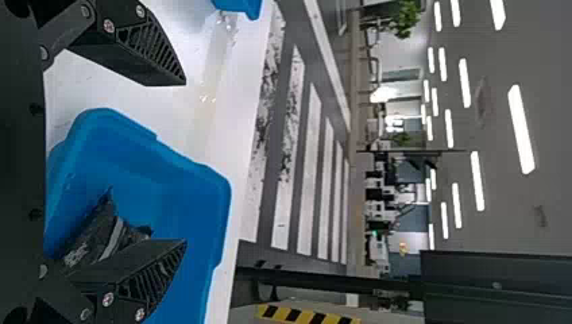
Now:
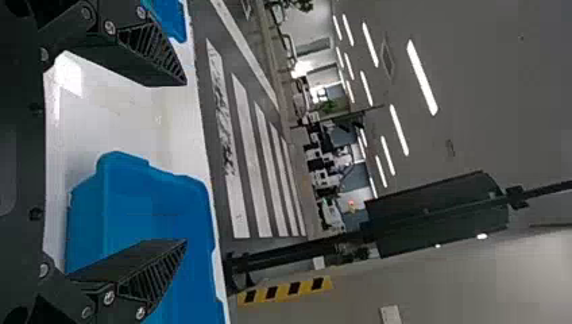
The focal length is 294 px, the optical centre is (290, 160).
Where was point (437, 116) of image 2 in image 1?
[531, 177]
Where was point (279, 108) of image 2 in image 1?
[351, 129]
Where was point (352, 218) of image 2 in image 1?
[400, 261]
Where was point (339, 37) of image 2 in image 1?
[430, 70]
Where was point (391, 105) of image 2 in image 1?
[475, 153]
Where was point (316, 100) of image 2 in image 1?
[390, 129]
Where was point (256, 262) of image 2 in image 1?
[286, 280]
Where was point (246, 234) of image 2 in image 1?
[284, 245]
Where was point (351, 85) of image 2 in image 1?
[432, 122]
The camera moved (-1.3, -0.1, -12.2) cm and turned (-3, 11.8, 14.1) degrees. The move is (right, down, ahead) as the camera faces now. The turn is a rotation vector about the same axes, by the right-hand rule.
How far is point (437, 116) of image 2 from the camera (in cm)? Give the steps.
Same point in image 1: (531, 177)
Lens distortion: small
Corrected for the turn = (531, 177) rotated by (3, -11.8, -14.1) degrees = (440, 116)
Shift in x = 440 − 437 = 3 px, too small to triangulate
Depth by eye ≈ 441.5 cm
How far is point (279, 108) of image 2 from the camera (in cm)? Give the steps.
Same point in image 1: (351, 129)
Lens distortion: small
Corrected for the turn = (351, 129) rotated by (3, -11.8, -14.1) degrees = (279, 108)
Shift in x = 279 − 279 = 0 px, too small to triangulate
Depth by eye ≈ 733.4 cm
